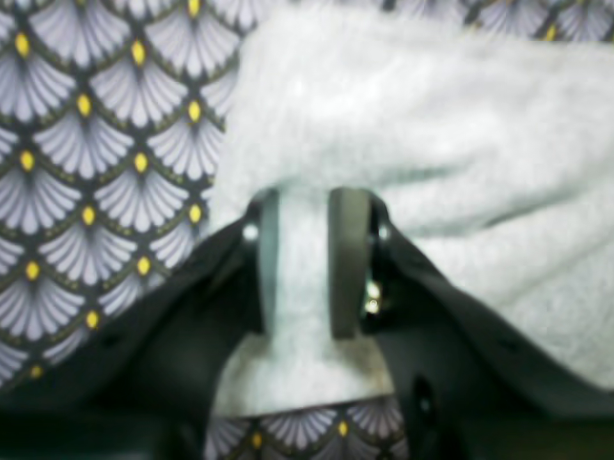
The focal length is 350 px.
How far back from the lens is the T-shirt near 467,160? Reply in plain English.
The T-shirt near 467,160 has a depth from the camera of 0.122 meters.
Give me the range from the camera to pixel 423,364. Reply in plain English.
Pixel 423,364 sits 0.076 meters from the camera.
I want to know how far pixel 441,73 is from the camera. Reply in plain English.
The camera is separated from pixel 441,73 by 0.120 meters.
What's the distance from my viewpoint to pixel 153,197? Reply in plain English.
The camera sees pixel 153,197 at a depth of 0.134 meters.
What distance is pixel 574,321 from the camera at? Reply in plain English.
Judging by eye, pixel 574,321 is 0.140 meters from the camera.
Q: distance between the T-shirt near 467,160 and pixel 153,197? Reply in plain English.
Between the T-shirt near 467,160 and pixel 153,197, the distance is 0.117 meters.
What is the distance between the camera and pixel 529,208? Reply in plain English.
Measured from the camera, pixel 529,208 is 0.130 meters away.
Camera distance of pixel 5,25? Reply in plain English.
Along the camera's viewing axis, pixel 5,25 is 0.120 meters out.
